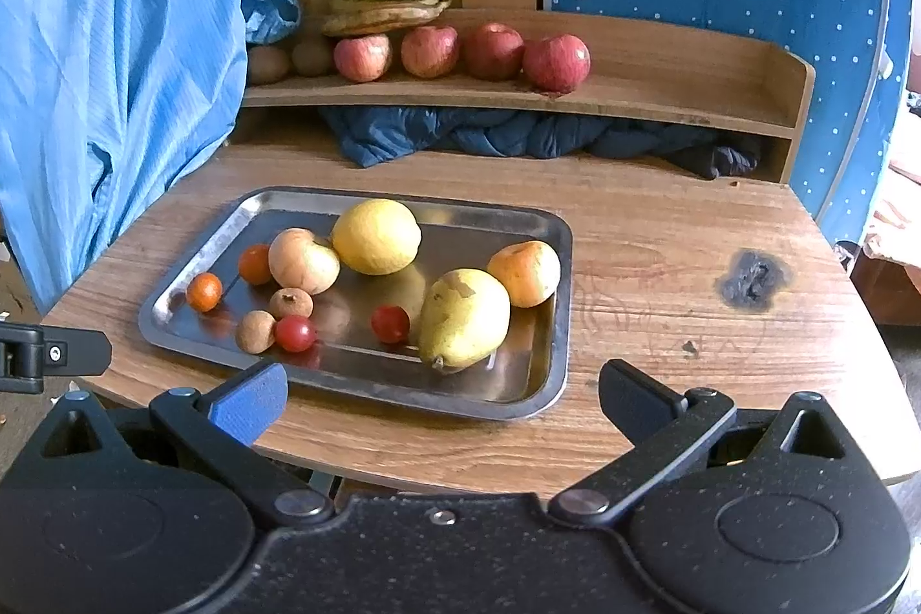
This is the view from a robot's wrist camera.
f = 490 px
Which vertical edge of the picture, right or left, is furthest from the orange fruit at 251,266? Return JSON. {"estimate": "right"}
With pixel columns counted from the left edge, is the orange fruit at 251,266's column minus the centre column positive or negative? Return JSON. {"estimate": "negative"}
